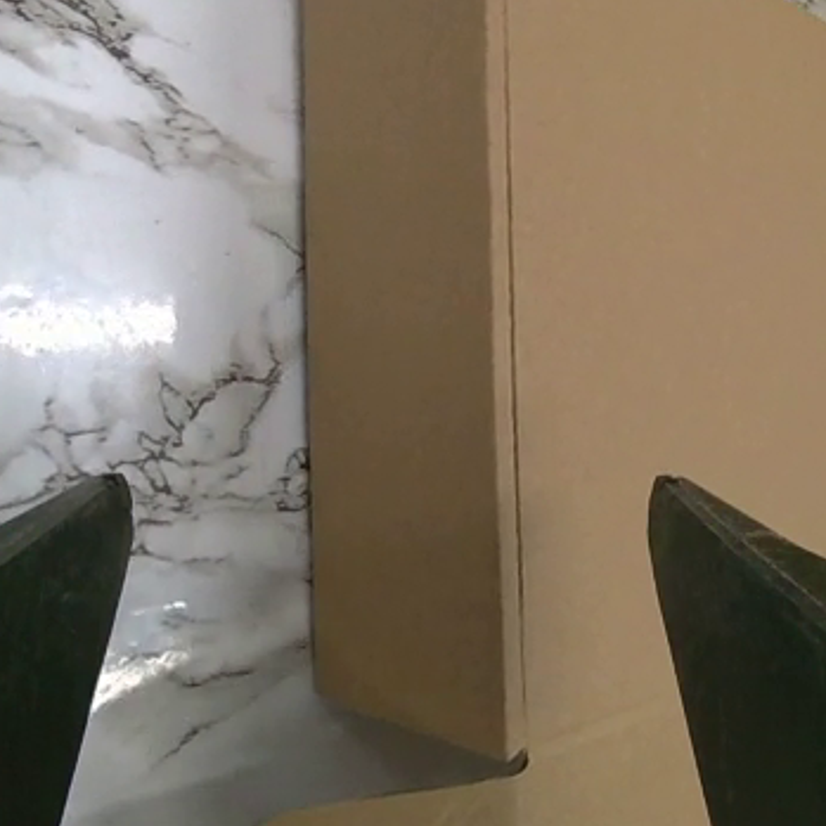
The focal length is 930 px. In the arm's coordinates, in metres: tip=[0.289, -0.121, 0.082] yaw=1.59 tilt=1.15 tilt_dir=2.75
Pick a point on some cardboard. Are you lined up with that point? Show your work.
Cardboard: at (633, 216)
Where the gripper would land if lowered vertically: (184, 499)
Offset right in the image ≈ 0.074 m
Offset up in the image ≈ 0.063 m
Image right, in the arm's axes = (cos(yaw), sin(yaw)) = (cos(1.59), sin(1.59)) = (-0.019, 1.000)
Image up, in the arm's axes = (-sin(yaw), cos(yaw)) = (-1.000, -0.019)
Move = offset right × image right + offset up × image up = 0.074 × (-0.019, 1.000) + 0.063 × (-1.000, -0.019) = (-0.064, 0.073) m
Goal = tip + move = (0.289, -0.121) + (-0.064, 0.073) = (0.225, -0.048) m
Length of the move = √((-0.064)² + 0.073²) = 0.097 m
Lined up (within 0.02 m)? 0.097 ≥ 0.02, so no
